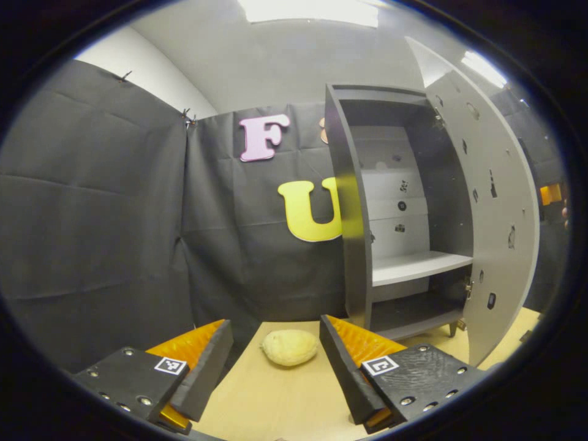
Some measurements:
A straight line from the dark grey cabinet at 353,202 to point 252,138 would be 26.5 inches long.
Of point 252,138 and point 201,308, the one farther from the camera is point 252,138.
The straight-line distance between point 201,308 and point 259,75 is 92.6 inches.
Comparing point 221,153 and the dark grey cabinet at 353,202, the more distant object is point 221,153.
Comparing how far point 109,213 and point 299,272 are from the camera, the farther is point 299,272.
